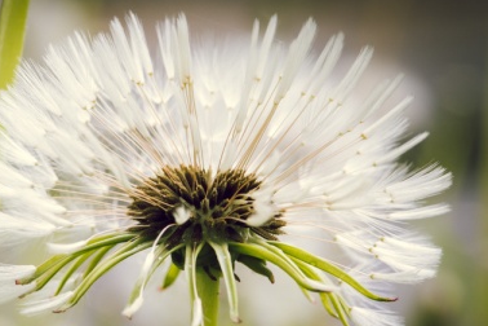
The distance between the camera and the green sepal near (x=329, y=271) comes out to 0.115 m.
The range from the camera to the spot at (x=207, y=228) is 0.120 m.
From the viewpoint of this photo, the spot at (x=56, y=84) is 0.126 m away.
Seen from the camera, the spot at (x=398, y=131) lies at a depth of 0.130 m.
